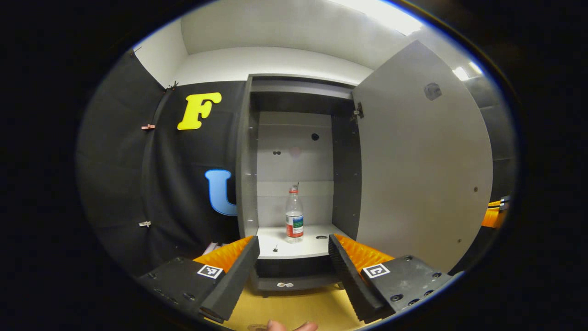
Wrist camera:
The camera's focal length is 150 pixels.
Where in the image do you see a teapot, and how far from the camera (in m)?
No teapot in view, so I can't say.
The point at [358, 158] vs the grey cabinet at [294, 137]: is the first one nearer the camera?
yes
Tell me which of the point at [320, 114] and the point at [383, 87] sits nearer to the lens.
the point at [383, 87]
